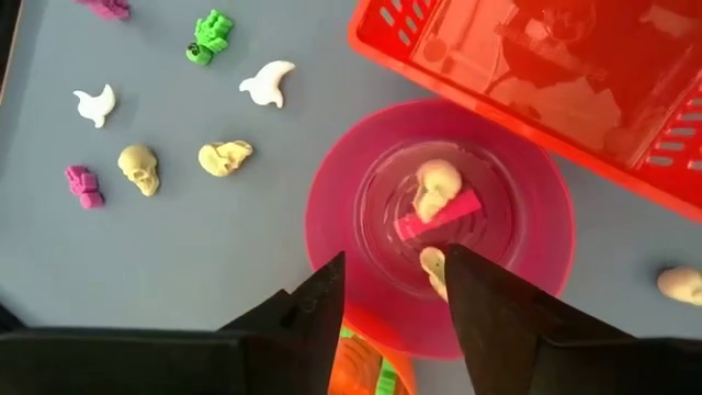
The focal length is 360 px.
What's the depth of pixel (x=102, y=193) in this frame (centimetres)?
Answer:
27 cm
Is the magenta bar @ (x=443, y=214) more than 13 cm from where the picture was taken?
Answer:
yes
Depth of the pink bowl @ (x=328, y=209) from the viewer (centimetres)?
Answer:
19 cm
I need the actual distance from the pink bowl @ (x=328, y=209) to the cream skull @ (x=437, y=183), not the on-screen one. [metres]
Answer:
0.06 m
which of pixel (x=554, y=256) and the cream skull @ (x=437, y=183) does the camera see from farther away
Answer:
the cream skull @ (x=437, y=183)
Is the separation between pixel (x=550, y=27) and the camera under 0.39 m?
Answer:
yes
